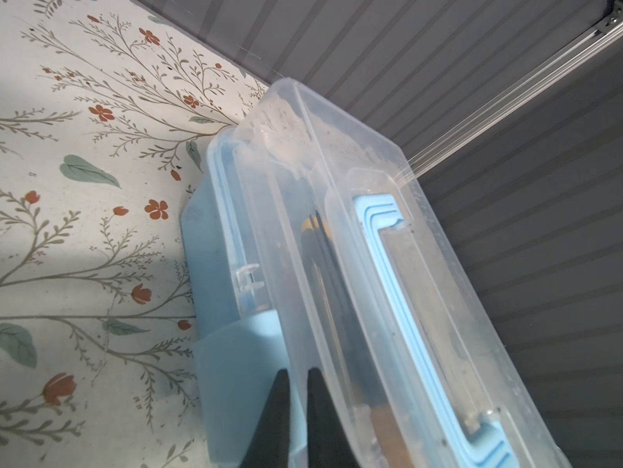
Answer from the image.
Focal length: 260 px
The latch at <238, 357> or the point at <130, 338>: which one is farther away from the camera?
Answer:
The point at <130, 338>
